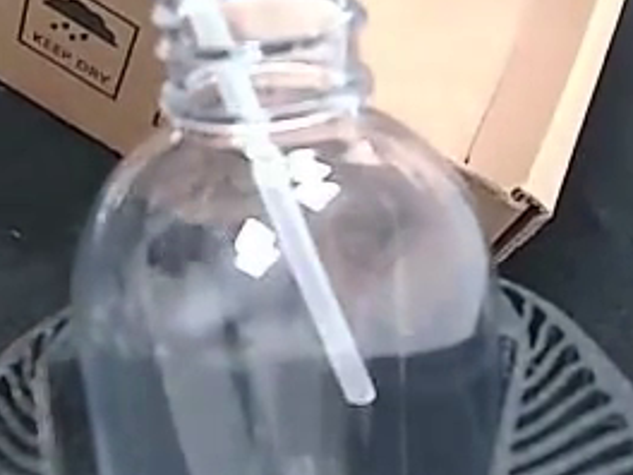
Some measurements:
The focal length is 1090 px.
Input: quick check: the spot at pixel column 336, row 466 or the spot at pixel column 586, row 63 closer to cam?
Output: spot at pixel column 336, row 466
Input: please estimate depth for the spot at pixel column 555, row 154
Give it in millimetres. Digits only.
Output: 189
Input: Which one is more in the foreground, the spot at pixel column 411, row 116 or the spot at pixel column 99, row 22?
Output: spot at pixel column 99, row 22
